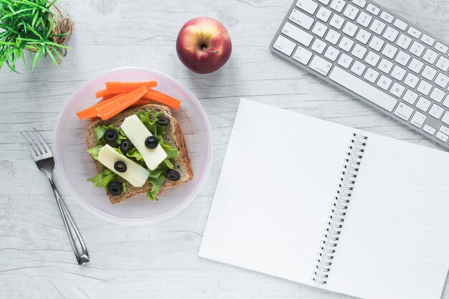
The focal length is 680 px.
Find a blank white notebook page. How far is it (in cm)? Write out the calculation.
Location: (275, 191)
Edge pixels: (254, 269), (297, 113)
Size in the image = √((297 − 254)² + (269 − 113)²) = 162 px
Physical size ≈ 21.0 cm
Depth = focal length × physical size / size in the image = 680 × 21.0 / 162 = 88.1 cm
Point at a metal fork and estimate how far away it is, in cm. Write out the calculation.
Location: (47, 169)
Edge pixels: (30, 129), (84, 262)
Size in the image = √((84 − 30)² + (262 − 129)²) = 144 px
Physical size ≈ 18.5 cm
Depth = focal length × physical size / size in the image = 680 × 18.5 / 144 = 87.4 cm
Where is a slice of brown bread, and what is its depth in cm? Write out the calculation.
Location: (168, 137)
Edge pixels: (87, 133), (189, 161)
Size in the image = √((189 − 87)² + (161 − 133)²) = 106 px
Physical size ≈ 13.3 cm
Depth = focal length × physical size / size in the image = 680 × 13.3 / 106 = 85.3 cm
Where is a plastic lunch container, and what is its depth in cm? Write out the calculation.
Location: (85, 166)
Edge pixels: (55, 158), (211, 145)
Size in the image = √((211 − 55)² + (158 − 145)²) = 157 px
Physical size ≈ 20.2 cm
Depth = focal length × physical size / size in the image = 680 × 20.2 / 157 = 87.5 cm
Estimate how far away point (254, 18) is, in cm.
86.8
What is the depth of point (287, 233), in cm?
87.7
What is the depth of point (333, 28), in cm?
85.5
